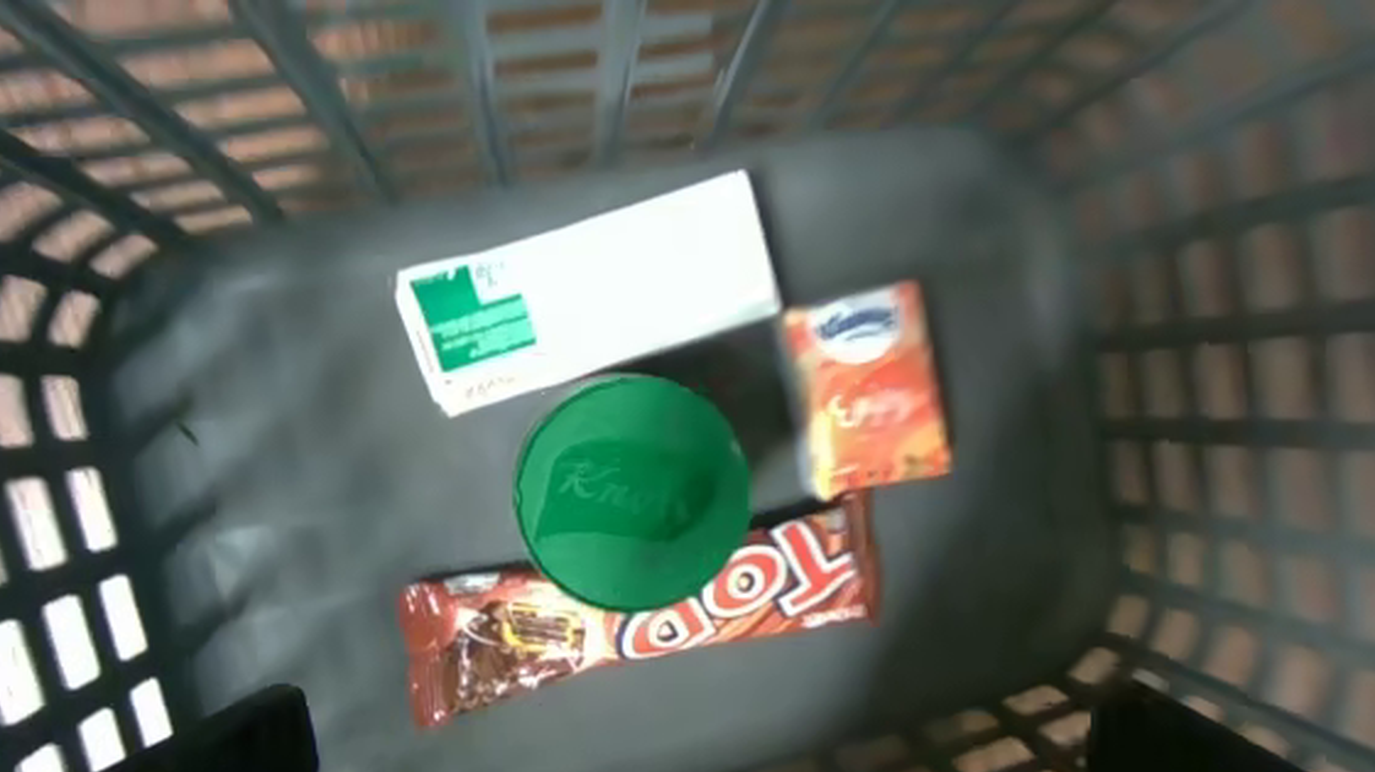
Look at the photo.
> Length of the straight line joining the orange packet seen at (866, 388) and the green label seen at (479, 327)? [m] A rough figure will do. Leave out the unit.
0.14
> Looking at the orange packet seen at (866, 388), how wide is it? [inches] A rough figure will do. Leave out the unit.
2
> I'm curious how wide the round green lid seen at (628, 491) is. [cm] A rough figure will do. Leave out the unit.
6
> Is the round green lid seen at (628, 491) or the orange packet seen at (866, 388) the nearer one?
round green lid
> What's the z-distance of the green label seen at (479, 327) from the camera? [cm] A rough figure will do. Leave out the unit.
27
